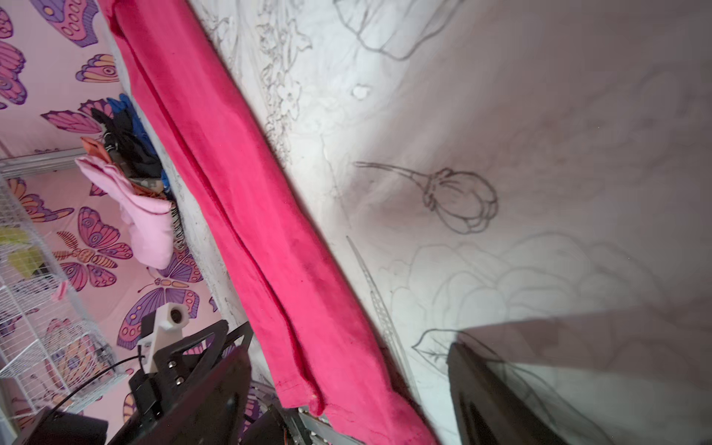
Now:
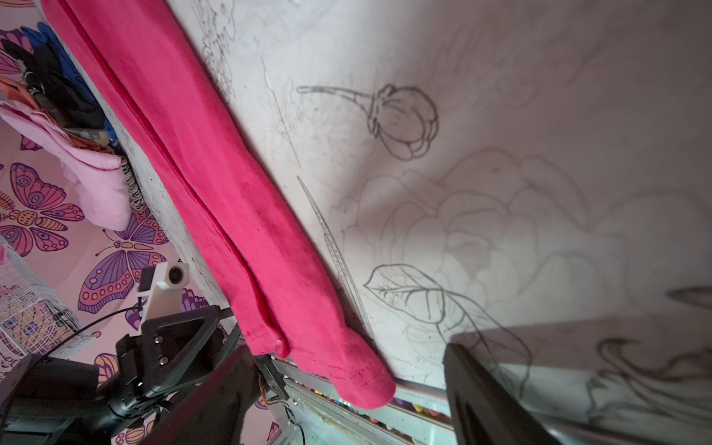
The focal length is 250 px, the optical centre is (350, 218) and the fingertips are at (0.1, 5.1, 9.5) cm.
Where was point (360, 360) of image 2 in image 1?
[407, 428]
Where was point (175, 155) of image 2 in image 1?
[227, 208]
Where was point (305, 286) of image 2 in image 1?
[349, 343]
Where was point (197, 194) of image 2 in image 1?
[244, 242]
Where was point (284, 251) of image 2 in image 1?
[329, 306]
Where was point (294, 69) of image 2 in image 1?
[352, 147]
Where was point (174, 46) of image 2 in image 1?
[240, 120]
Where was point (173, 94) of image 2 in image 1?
[234, 158]
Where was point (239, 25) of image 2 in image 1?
[303, 109]
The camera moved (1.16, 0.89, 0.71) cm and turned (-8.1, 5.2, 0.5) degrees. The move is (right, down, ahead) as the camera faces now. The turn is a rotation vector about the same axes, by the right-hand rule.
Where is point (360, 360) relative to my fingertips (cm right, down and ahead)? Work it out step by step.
Match in image 1: (407, 428)
Lens distortion: small
Corrected for the turn = (407, 428) rotated by (8.1, -5.2, -0.5) degrees = (381, 371)
Disparity in x = 381 - 360 = 21 px
Pixels from centre = 381 - 350 = 31 px
Depth = (focal length * move right - pixels from centre * move ahead) / disparity = (250 * 1.16 - 31 * 0.71) / 21 = (290 - 22.01) / 21 = 267.99 / 21 = 12.8 cm
Right of the camera ≈ 0.5 cm
Down from the camera ≈ 6.8 cm
Offset = (right, down, depth) - fingertips = (0.5, 6.8, 12.8) - (0.1, 5.1, 9.5) = (0.4, 1.7, 3.3) cm
Is that point where the fingertips would close? no
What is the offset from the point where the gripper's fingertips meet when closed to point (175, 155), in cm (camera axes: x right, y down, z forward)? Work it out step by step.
Match in image 1: (227, 208)
Lens distortion: small
Corrected for the turn = (227, 208) rotated by (8.1, -5.2, -0.5) degrees = (195, 172)
Disparity in x = 195 - 175 = 20 px
Pixels from centre = 195 - 350 = -155 px
Depth = (focal length * move right - pixels from centre * move ahead) / disparity = (250 * 1.16 - (-155) * 0.71) / 20 = (290 - (-110.05)) / 20 = 400.05 / 20 = 20.0 cm
Right of the camera ≈ -14.0 cm
Down from the camera ≈ -4.7 cm
Offset = (right, down, depth) - fingertips = (-14.0, -4.7, 20.0) - (0.1, 5.1, 9.5) = (-14.1, -9.8, 10.5) cm
Is that point where the fingertips would close? no
